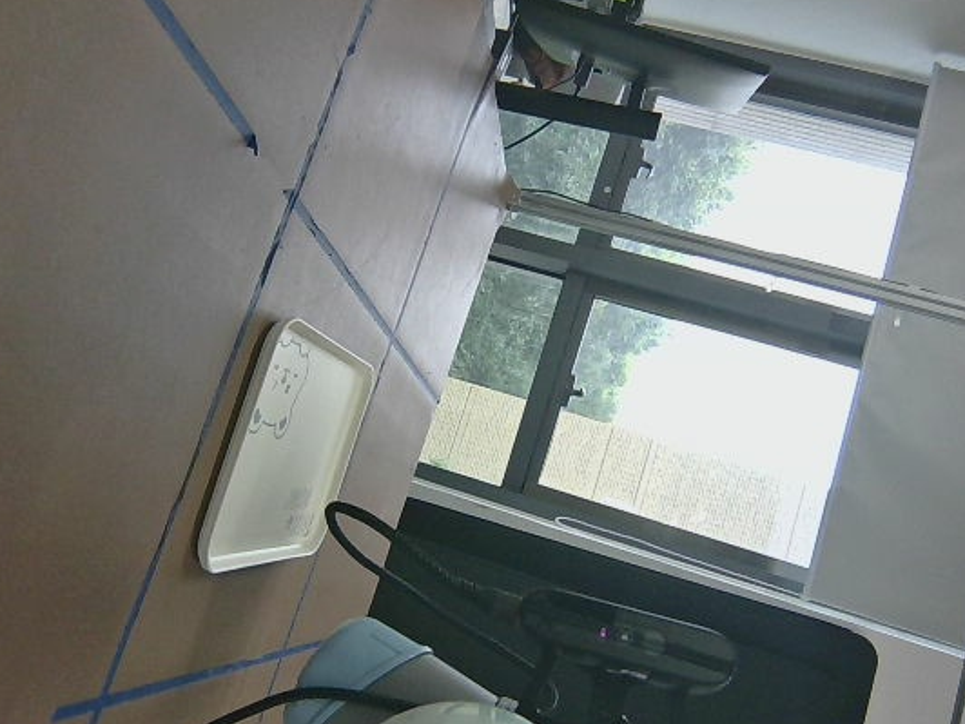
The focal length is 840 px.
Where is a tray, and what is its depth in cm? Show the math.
Location: (305, 403)
Opposite edges: (251, 566), (326, 338)
Apparent size = sqrt((326 - 251)**2 + (566 - 338)**2) = 240 px
True size ~ 22.7 cm
Distance = focal length * true size / apparent size = 840 * 22.7 / 240 = 79.5 cm
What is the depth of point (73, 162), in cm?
41.6
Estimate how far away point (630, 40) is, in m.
1.019
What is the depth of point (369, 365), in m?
0.948
